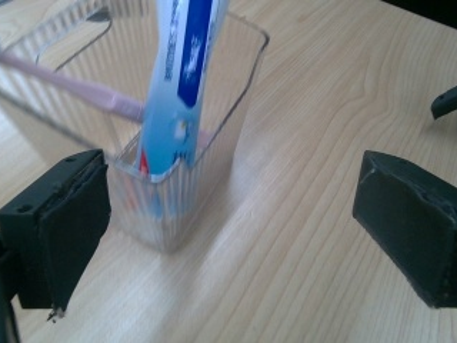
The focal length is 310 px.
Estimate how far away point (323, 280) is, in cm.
20.3
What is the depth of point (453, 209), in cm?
6.7
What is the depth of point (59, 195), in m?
0.075
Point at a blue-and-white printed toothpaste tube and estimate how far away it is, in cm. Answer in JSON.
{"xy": [190, 17], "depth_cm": 14.0}
